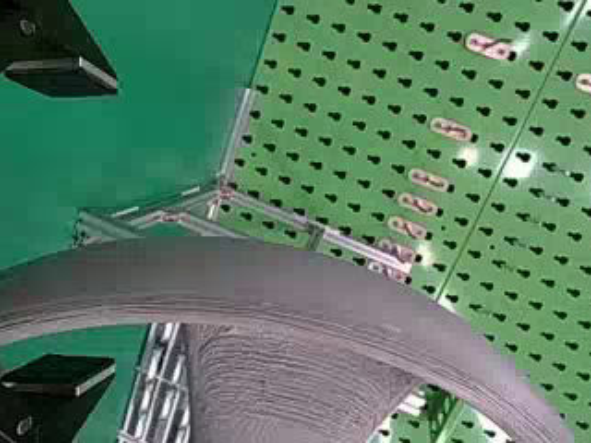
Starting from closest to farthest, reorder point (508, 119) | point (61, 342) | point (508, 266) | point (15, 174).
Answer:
point (15, 174) < point (61, 342) < point (508, 119) < point (508, 266)

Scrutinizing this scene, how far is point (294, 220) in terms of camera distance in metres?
0.796

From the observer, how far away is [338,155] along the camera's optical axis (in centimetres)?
77.3

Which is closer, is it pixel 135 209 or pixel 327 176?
pixel 135 209

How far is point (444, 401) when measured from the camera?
2.634 feet

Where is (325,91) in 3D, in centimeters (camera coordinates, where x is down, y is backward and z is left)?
(-24.6, -75.2, -5.8)

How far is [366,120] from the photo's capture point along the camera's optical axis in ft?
2.461

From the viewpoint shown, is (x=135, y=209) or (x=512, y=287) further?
(x=512, y=287)

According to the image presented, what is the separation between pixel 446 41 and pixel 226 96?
0.399 metres

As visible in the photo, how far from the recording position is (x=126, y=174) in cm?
48.2

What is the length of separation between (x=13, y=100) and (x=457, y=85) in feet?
2.189

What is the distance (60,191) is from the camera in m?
0.382

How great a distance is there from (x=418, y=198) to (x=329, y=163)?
7.22 inches

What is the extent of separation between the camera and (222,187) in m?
0.797

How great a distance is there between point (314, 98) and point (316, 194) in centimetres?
18.4

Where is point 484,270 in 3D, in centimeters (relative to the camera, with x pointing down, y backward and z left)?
(9.5, -76.9, -36.9)

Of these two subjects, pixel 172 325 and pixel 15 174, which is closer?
pixel 15 174

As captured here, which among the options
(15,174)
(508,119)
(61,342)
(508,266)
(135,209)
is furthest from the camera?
(508,266)

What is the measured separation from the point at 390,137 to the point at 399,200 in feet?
0.397

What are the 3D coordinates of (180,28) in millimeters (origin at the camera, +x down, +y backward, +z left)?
(-229, -473, 136)

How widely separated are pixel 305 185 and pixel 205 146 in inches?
8.40

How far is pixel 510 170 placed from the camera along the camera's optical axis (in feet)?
2.374

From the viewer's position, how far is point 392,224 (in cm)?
78.1
